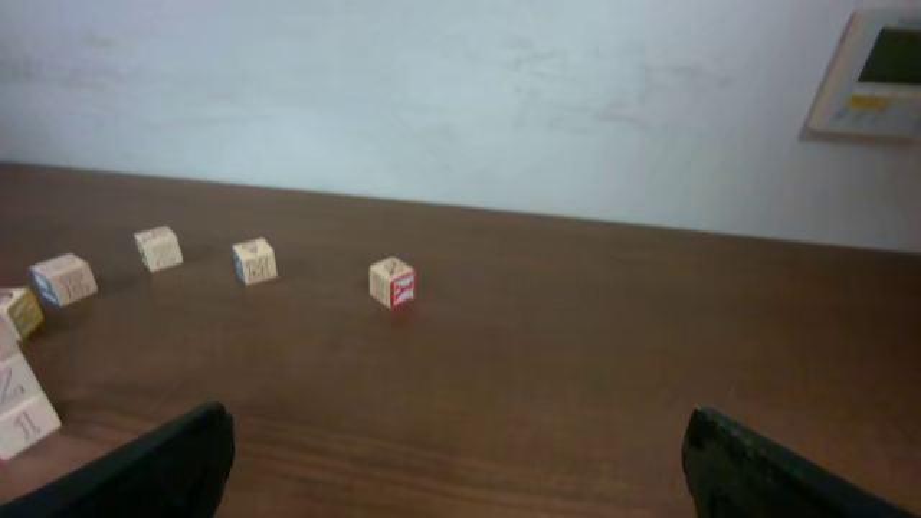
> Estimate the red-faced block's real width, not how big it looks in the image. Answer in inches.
1.7in
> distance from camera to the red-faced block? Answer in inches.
16.1in
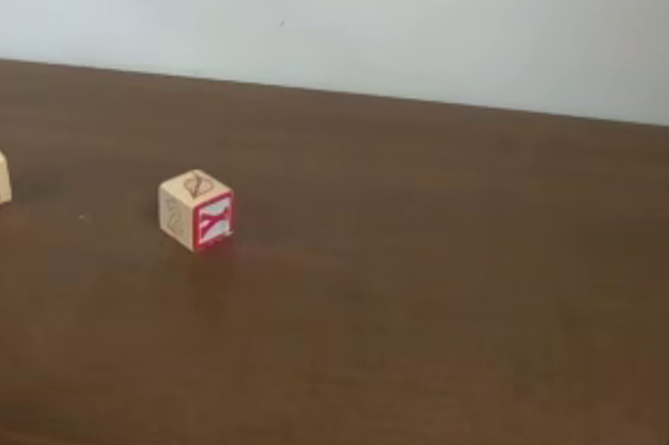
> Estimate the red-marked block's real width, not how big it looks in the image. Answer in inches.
1.7in
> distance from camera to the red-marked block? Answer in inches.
15.9in
